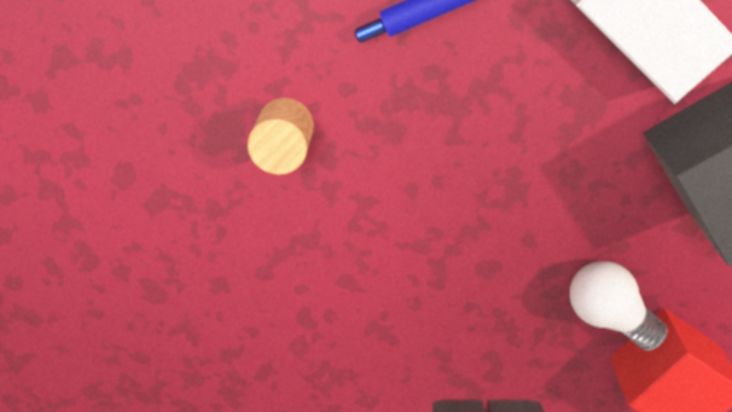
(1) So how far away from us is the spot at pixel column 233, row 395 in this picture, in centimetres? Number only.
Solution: 35.8
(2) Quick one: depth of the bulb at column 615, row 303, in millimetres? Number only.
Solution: 298
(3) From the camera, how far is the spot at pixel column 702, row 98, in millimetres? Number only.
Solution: 286
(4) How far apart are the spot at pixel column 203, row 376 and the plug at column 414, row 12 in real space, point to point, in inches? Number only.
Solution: 7.5
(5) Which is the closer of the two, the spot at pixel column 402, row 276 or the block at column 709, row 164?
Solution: block at column 709, row 164
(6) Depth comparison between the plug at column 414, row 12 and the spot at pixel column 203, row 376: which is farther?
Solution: spot at pixel column 203, row 376
